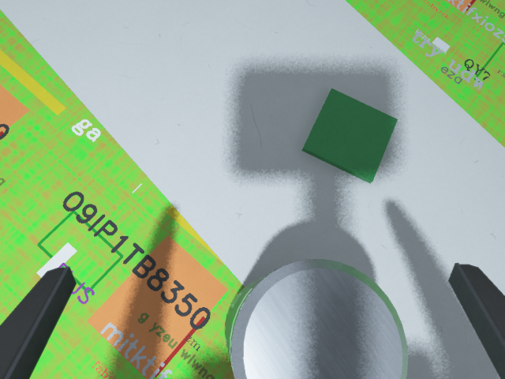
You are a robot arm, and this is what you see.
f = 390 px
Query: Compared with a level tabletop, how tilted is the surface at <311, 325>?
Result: Approx. 0°.
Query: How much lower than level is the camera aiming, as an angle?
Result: Approx. 73°.
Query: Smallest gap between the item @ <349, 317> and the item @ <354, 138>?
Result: Approx. 9.0 centimetres.
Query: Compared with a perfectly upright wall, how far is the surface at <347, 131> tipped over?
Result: Approx. 90°.
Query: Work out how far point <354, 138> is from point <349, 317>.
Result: Approx. 17.8 centimetres.
